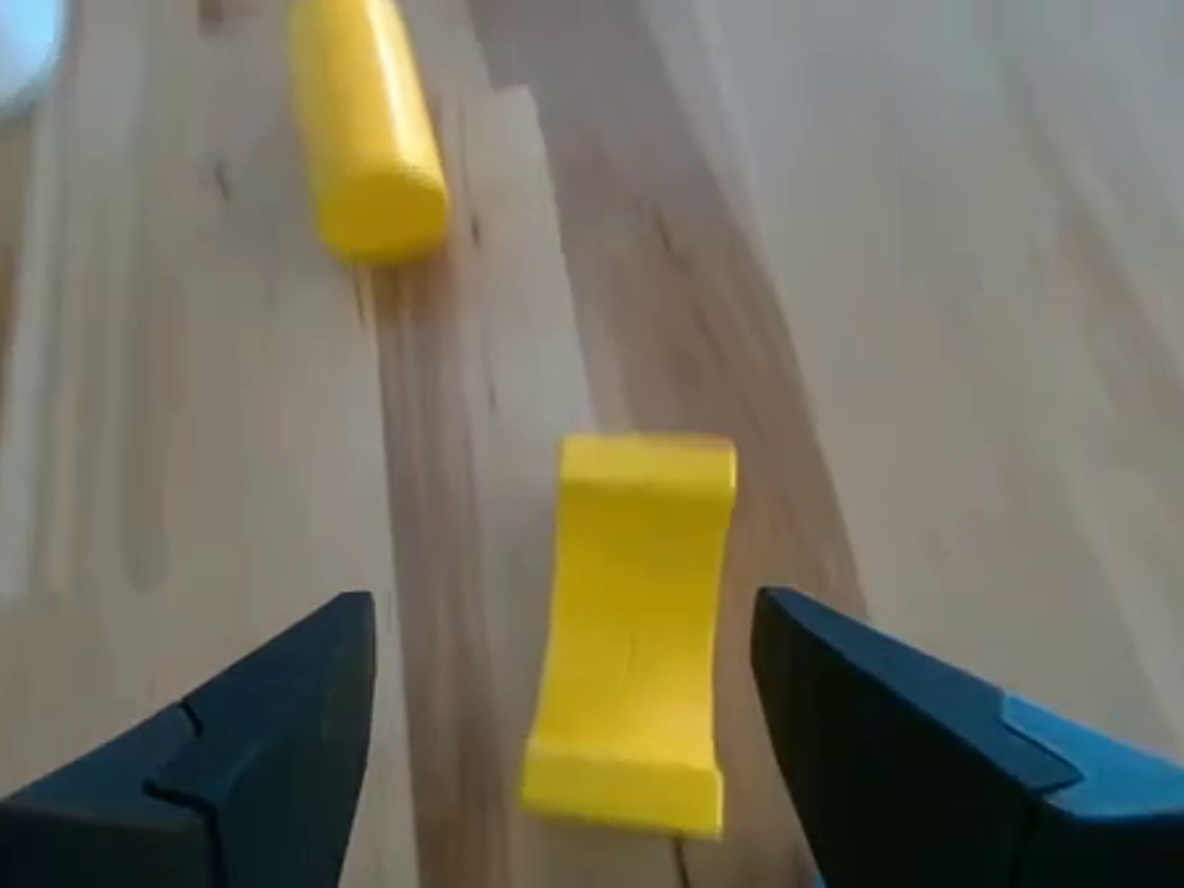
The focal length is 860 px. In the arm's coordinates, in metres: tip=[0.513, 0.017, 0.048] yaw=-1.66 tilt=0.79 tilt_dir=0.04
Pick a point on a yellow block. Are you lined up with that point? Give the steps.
Yellow block: at (619, 765)
Where the gripper would land if lowered straight down: (584, 679)
Gap right in the picture ≈ 0.005 m
Gap up in the picture ≈ -0.015 m
Picture right, in the arm's axes = (cos(yaw), sin(yaw)) = (cos(-1.66), sin(-1.66)) = (-0.089, -0.996)
Picture up, in the arm's axes = (-sin(yaw), cos(yaw)) = (0.996, -0.089)
Move = gap right × picture right + gap up × picture up = 0.005 × (-0.089, -0.996) + (-0.015) × (0.996, -0.089) = (-0.015, -0.004) m
New position = tip + move = (0.513, 0.017) + (-0.015, -0.004) = (0.498, 0.013) m
Length of the move = √((-0.015)² + (-0.004)²) = 0.016 m
Lined up (within 0.02 m)? 0.016 < 0.02, so yes
